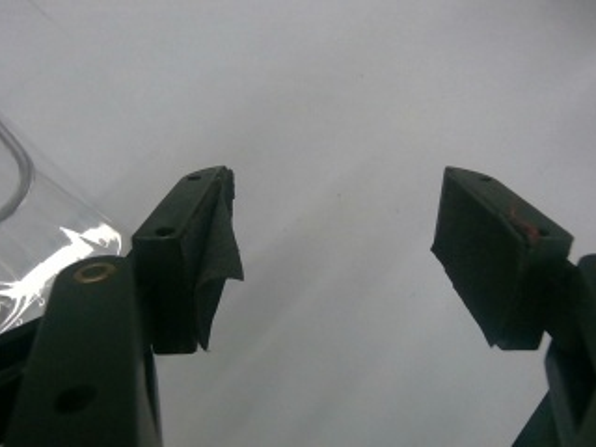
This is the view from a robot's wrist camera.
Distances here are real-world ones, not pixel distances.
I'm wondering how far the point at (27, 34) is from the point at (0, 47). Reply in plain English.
As the crow flies, the point at (0, 47) to the point at (27, 34) is 0.5 in.
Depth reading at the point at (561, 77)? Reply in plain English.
In camera coordinates, the point at (561, 77) has a depth of 8.2 in.
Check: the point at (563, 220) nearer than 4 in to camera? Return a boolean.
False
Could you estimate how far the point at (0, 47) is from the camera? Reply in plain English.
In camera coordinates, the point at (0, 47) has a depth of 7.4 in.
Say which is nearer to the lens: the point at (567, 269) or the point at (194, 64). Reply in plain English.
For the point at (567, 269) versus the point at (194, 64), closer to the camera is the point at (567, 269).
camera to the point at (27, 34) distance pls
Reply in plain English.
The point at (27, 34) lies at roughly 7.5 in from the camera.
